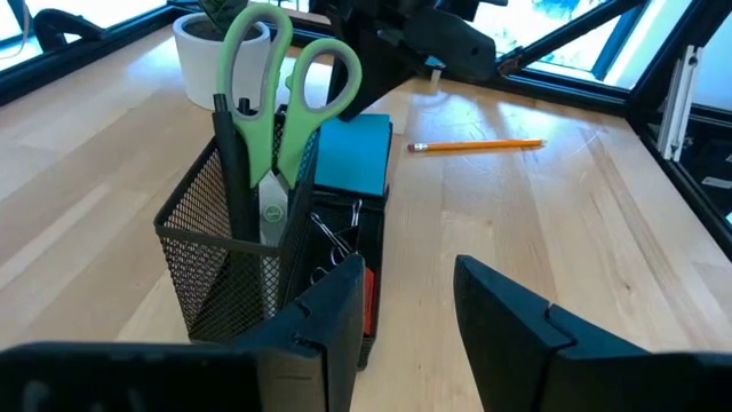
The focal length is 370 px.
### Suppose the lens faces north horizontally: is the orange pencil at <522, 142> more to the east or west of the image centre?
East

### Suppose a detector swapped the horizontal pixel positions of the green-handled scissors at <291, 147> and the orange pencil at <522, 142>, with x growing rightward. Would the x-value it gives the orange pencil at <522, 142> be too large or too small?
Too small

### A helper must lay a rope straight from the camera to one object. Which requires the shortest rope, the orange pencil at <522, 142> or the green-handled scissors at <291, 147>?
The green-handled scissors

### In a re-render with exponential distance fog, which would show stronger contrast, the green-handled scissors at <291, 147> or the orange pencil at <522, 142>?
The green-handled scissors

